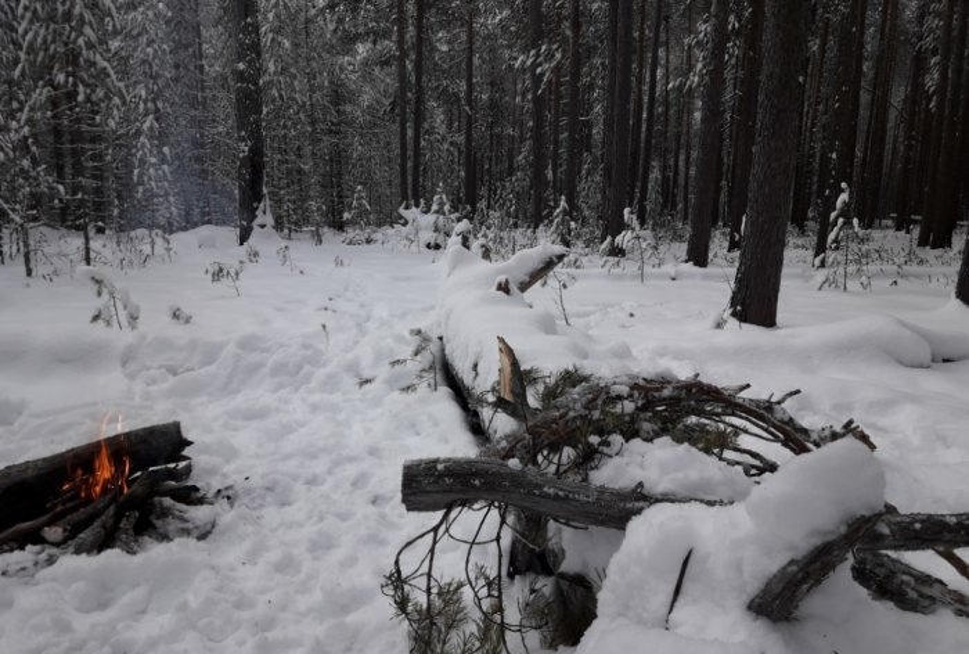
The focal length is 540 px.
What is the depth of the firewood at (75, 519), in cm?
266.8
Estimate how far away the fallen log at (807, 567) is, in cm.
126.6
